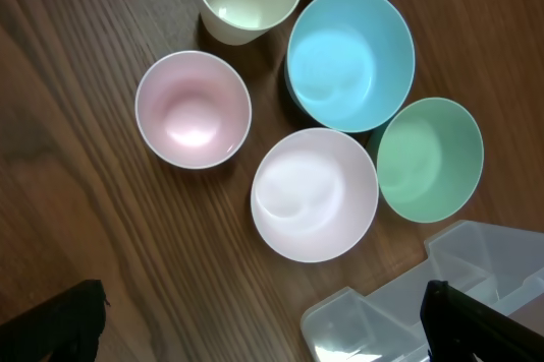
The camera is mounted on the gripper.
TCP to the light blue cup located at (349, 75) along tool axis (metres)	0.268
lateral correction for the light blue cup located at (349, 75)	right
